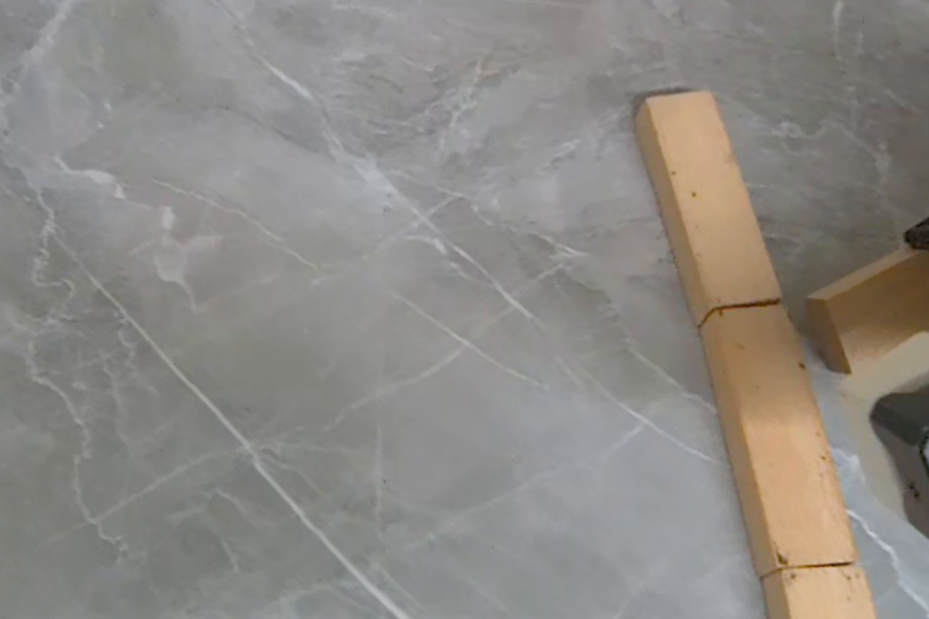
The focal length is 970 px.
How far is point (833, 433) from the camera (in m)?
0.30
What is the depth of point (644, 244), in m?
0.33
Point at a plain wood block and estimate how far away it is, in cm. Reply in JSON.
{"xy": [684, 133], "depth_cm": 32.8}
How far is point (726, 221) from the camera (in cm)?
31.5
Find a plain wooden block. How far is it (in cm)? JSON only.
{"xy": [818, 602], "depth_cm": 26.9}
